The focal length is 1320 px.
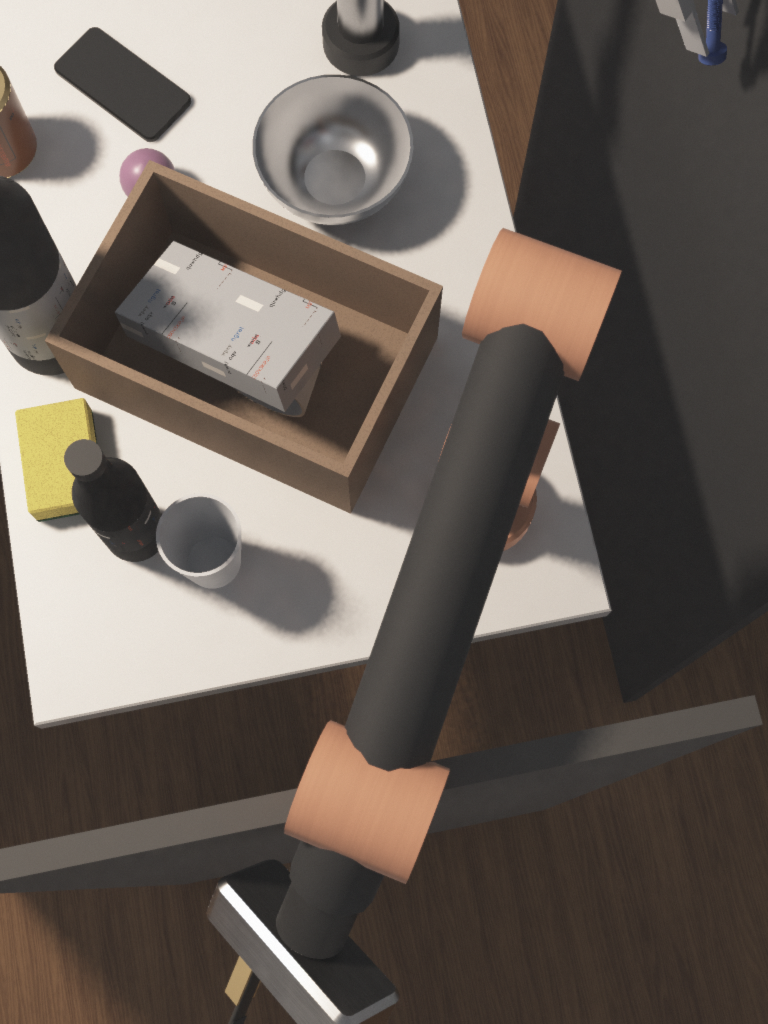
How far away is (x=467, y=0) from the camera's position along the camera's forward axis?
2440 millimetres

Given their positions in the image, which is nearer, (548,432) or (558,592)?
(548,432)

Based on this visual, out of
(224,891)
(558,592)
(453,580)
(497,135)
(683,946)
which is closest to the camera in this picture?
(453,580)

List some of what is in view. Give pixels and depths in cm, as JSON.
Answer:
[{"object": "bottle", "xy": [113, 501], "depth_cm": 109.1}, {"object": "bolt", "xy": [714, 35], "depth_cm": 107.2}]

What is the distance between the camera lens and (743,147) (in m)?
1.153

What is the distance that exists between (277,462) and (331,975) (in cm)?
50.0

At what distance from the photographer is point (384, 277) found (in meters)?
1.208

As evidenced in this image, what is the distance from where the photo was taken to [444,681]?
0.811 m

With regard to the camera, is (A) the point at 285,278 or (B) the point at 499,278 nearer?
(B) the point at 499,278

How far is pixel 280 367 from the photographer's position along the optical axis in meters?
1.151

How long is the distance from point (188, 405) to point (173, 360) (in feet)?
0.497

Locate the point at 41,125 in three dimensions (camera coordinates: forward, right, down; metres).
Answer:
(1.369, -0.356, -0.402)

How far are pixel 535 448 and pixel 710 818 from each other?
4.533 ft

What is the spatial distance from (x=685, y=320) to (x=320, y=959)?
826 mm

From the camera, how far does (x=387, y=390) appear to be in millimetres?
1165

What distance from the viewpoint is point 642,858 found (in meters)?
2.033

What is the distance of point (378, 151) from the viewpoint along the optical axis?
1.347 meters

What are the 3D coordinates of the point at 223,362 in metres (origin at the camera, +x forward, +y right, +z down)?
(1.161, -0.141, -0.132)
